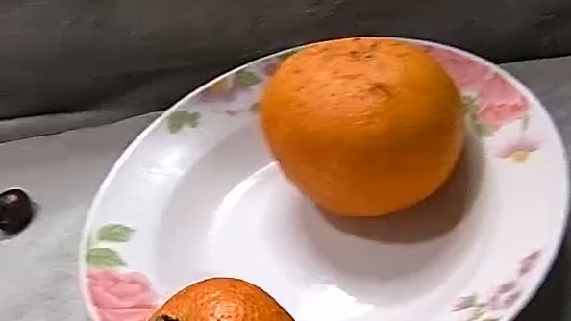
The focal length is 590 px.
Query: Is the orange @ (359,116) too wide to fit in the gripper, which opens to 9.9 cm?
Options: Yes | No
Result: No
Query: Hey, the place where the orange @ (359,116) is: how would the flowered plate @ (418,285) have to move to get there, in the camera's left/right, up/down and forward/back?
Options: right by 2.2 cm, up by 5.5 cm and back by 0.5 cm | left by 2.2 cm, down by 5.5 cm and back by 0.5 cm | right by 2.2 cm, down by 5.5 cm and back by 0.5 cm | left by 2.2 cm, up by 5.5 cm and back by 0.5 cm
Result: left by 2.2 cm, up by 5.5 cm and back by 0.5 cm
